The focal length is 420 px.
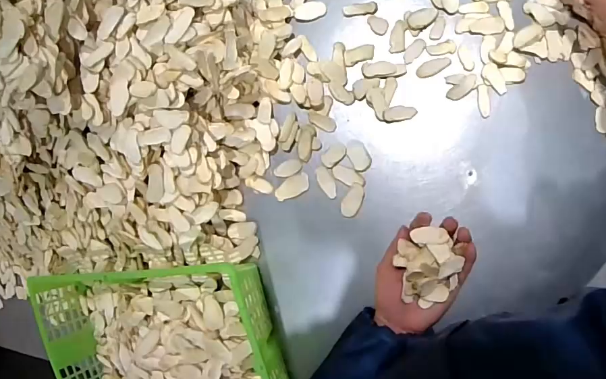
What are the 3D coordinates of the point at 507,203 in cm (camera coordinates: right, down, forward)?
(22.3, 2.0, 42.0)

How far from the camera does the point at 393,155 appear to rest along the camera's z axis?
18.00 inches

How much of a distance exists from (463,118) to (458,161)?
0.050 meters

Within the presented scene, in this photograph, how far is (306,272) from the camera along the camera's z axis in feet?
1.578

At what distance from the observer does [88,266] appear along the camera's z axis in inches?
21.24

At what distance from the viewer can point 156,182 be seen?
43.9 cm

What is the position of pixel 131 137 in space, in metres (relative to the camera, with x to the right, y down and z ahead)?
(-0.184, -0.045, 0.407)

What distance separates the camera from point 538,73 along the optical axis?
0.414 metres

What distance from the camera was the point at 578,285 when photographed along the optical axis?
39.4 cm

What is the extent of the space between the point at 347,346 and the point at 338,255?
104mm

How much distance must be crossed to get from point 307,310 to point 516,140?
1.025 ft

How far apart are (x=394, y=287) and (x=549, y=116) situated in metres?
0.264

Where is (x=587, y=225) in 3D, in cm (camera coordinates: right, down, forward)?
(31.8, 5.1, 39.5)

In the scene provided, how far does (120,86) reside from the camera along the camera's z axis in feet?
1.286

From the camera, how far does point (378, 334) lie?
0.412 meters

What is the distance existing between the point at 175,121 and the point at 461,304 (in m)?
0.360

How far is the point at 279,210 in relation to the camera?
493 millimetres
